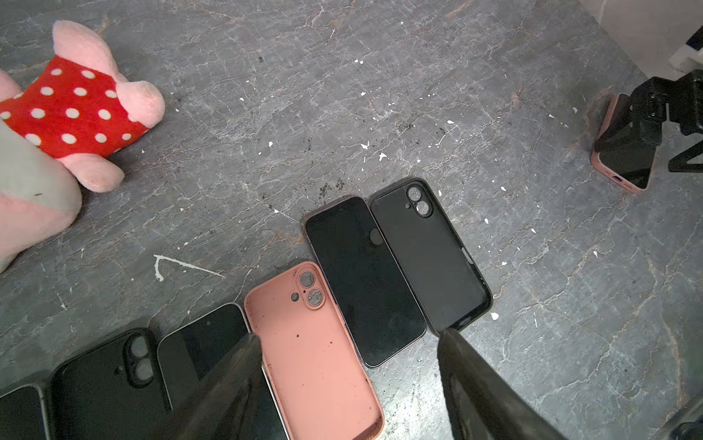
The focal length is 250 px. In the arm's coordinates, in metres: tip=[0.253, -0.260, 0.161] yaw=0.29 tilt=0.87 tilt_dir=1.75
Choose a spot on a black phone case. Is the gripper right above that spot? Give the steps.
Black phone case: pixel (435, 261)
Going straight down, the gripper lands at: (331, 332)
Offset right in the picture ≈ 0.111 m
Offset up in the picture ≈ 0.063 m
Picture right, in the arm's axes = (cos(yaw), sin(yaw)) = (cos(0.29), sin(0.29)) = (0.958, 0.286)
Picture up, in the arm's axes = (-sin(yaw), cos(yaw)) = (-0.286, 0.958)
Move = offset right × picture right + offset up × picture up = 0.111 × (0.958, 0.286) + 0.063 × (-0.286, 0.958) = (0.088, 0.092) m
Goal = tip + move = (0.253, -0.260) + (0.088, 0.092) = (0.341, -0.168) m
Length of the move = √(0.088² + 0.092²) = 0.127 m
Lined up (within 0.02 m)? 0.127 ≥ 0.02, so no
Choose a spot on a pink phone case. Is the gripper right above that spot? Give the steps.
Pink phone case: pixel (626, 184)
Going straight down, the gripper lands at: (331, 332)
Offset right in the picture ≈ 0.386 m
Offset up in the picture ≈ 0.163 m
Picture right, in the arm's axes = (cos(yaw), sin(yaw)) = (cos(0.29), sin(0.29)) = (0.958, 0.286)
Picture up, in the arm's axes = (-sin(yaw), cos(yaw)) = (-0.286, 0.958)
Move = offset right × picture right + offset up × picture up = 0.386 × (0.958, 0.286) + 0.163 × (-0.286, 0.958) = (0.323, 0.267) m
Goal = tip + move = (0.253, -0.260) + (0.323, 0.267) = (0.576, 0.007) m
Length of the move = √(0.323² + 0.267²) = 0.419 m
Lined up (within 0.02 m)? 0.419 ≥ 0.02, so no
